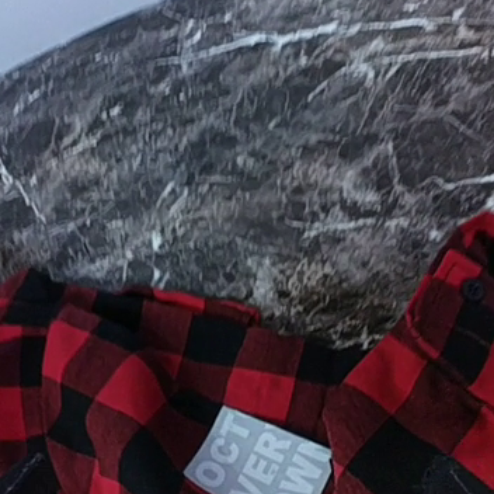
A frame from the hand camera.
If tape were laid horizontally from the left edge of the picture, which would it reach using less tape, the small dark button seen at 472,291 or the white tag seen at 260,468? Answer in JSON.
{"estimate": "the white tag"}

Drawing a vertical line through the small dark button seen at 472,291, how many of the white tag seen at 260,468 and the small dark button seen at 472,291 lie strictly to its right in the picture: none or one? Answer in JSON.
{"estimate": "none"}

